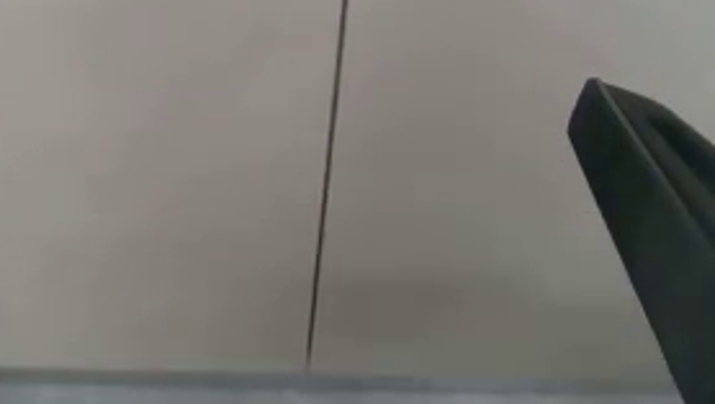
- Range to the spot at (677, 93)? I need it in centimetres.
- 50.5 centimetres
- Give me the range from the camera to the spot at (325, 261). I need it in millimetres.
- 603 millimetres
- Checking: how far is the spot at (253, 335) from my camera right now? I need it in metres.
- 0.673 metres
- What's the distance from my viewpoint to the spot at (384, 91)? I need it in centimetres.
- 48.2 centimetres
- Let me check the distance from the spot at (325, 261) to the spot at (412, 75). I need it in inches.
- 7.0 inches
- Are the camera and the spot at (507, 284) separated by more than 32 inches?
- No
